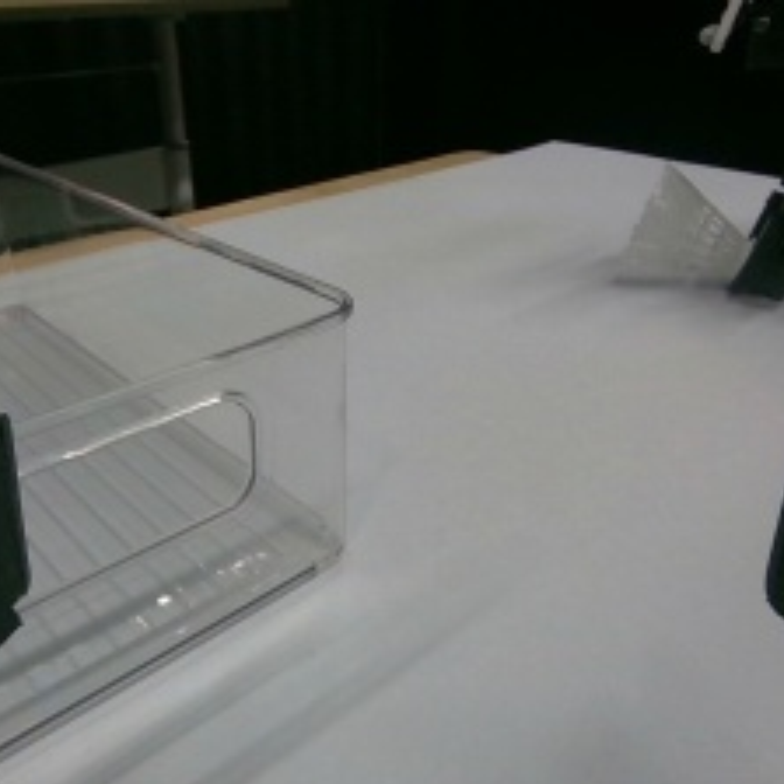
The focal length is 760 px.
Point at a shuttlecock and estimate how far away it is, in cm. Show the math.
Pixel: (677, 229)
Endpoints: (638, 219), (735, 267)
Apparent size = √((735 - 638)² + (267 - 219)²) = 108 px
Physical size ≈ 5.6 cm
Distance from the camera = focal length · physical size / apparent size = 760 · 5.6 / 108 = 39.4 cm
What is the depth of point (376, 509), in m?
0.239
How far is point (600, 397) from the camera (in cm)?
29.9
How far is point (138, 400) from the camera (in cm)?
15.1
